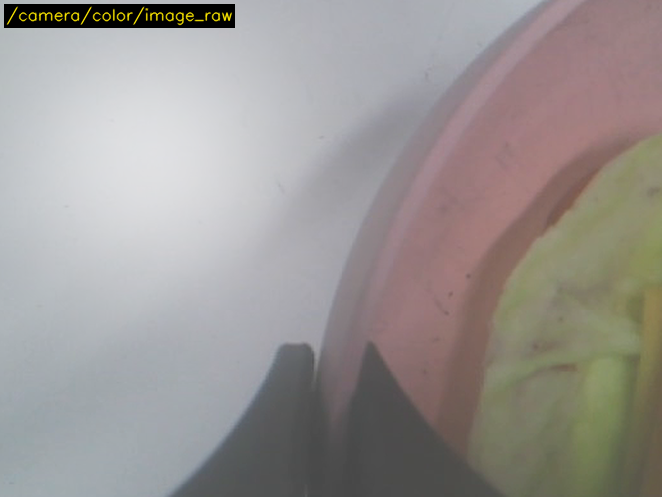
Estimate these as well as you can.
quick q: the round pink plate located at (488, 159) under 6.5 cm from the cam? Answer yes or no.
No.
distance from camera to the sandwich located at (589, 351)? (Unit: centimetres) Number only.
12.0
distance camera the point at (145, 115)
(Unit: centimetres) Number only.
21.7
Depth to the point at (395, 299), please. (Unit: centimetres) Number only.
12.7
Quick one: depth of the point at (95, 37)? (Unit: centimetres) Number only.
20.6
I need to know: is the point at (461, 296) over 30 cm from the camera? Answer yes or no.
No.
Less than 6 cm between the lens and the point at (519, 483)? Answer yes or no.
No.
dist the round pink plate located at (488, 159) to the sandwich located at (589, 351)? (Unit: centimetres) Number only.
4.1
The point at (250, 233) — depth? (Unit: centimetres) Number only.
24.1
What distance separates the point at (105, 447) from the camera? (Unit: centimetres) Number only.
22.6
